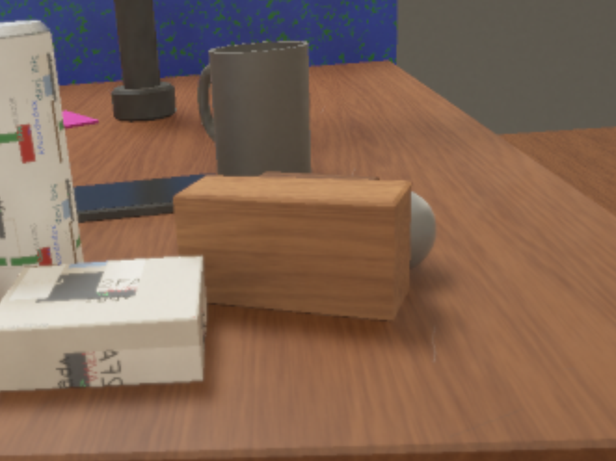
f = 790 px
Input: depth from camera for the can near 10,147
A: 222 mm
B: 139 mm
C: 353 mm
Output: C: 353 mm
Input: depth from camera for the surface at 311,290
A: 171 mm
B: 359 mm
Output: B: 359 mm
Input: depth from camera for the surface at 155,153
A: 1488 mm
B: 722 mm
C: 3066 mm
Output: B: 722 mm
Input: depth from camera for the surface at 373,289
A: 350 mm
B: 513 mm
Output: A: 350 mm
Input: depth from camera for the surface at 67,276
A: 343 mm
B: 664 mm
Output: A: 343 mm
